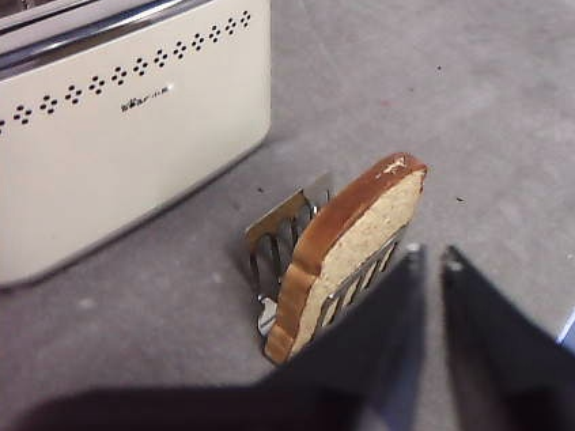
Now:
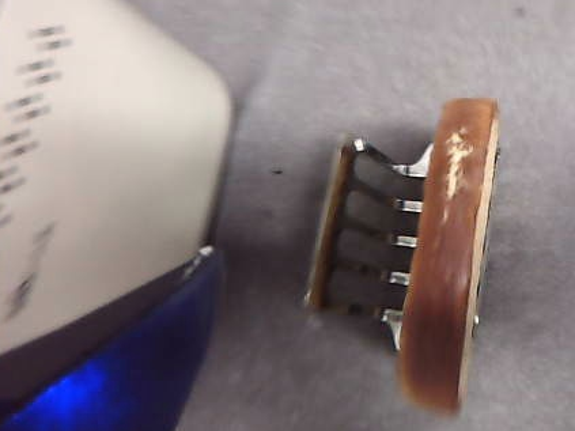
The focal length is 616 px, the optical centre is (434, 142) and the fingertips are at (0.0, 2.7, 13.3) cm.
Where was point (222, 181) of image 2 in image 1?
[221, 174]
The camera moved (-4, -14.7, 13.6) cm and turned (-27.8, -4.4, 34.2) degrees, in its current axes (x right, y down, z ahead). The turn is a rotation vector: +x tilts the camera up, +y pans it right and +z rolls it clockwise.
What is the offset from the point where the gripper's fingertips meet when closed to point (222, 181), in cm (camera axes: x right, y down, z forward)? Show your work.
In image 1: (221, 174)
Lens distortion: small
Corrected for the turn = (221, 174) rotated by (27.8, 4.4, -34.2) degrees = (229, -11)
Parallax in y = -11 - 181 = -192 px
Pixels from centre = -11 - 142 = -153 px
Depth = (focal length × move down - pixels from centre × move ahead) / parallax = (616 × (-14.7) - (-153) × 13.6) / (-192) = (-9055.2 - (-2080.8)) / (-192) = -6974.4 / (-192) = 36.3 cm
Right of the camera = (x - centre x) × depth / focal length = (222 - 434) × 36.3 / 616 = -12.5 cm
Down from the camera = (y - centre y) × depth / focal length = (181 - 142) × 36.3 / 616 = 2.3 cm
From the fingertips = (right, down, depth) - fingertips = (-12.5, 2.3, 36.3) - (0.0, 2.7, 13.3) = (-12.5, -0.4, 23.0) cm
Between the fingers? no
